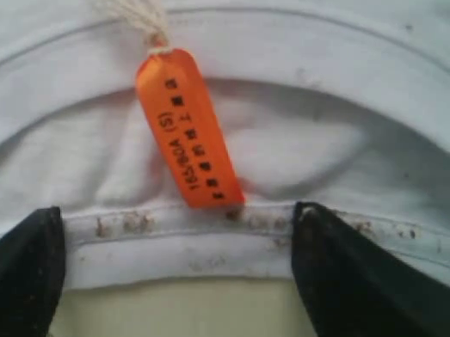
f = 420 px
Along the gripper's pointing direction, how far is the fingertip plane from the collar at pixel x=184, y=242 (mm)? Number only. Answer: 7
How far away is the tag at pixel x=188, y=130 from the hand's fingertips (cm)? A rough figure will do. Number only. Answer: 3
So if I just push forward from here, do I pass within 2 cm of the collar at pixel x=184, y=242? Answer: yes
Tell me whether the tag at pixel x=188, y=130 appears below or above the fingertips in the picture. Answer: above
